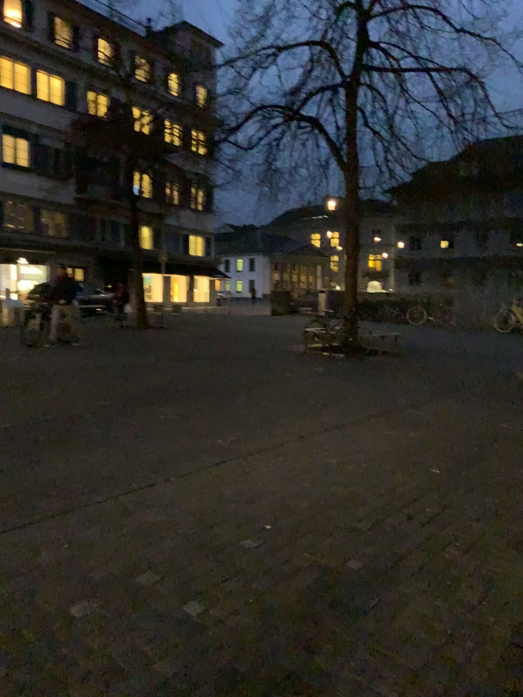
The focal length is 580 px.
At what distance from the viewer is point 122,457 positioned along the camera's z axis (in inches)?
173

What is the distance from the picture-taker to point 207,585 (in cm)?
254

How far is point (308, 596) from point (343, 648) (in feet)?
1.20

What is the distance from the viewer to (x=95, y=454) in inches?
175

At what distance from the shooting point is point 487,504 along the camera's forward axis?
366 cm

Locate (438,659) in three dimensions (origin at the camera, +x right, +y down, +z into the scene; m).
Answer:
(0.65, 1.15, 2.09)

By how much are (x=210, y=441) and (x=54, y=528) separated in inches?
79.9

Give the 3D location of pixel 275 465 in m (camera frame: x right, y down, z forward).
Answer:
(0.11, 0.94, 4.37)

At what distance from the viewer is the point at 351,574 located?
269cm

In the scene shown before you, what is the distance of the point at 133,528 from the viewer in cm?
311

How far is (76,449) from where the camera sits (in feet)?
14.9

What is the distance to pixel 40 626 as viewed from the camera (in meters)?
2.20

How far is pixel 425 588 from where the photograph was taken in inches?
102

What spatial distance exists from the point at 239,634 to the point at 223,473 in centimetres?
195

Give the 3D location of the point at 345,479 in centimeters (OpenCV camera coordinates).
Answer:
(61, 98, 409)

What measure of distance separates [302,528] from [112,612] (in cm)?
122
